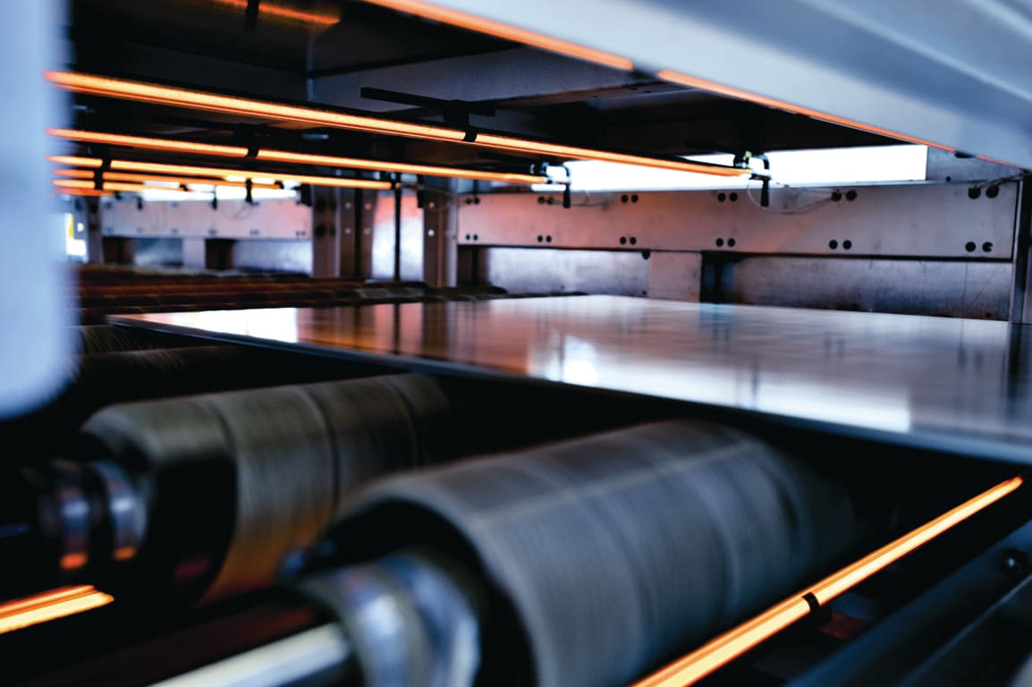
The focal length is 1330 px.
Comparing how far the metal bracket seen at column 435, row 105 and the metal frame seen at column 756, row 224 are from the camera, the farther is the metal frame.
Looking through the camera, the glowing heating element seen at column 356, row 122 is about 220.5 centimetres away.
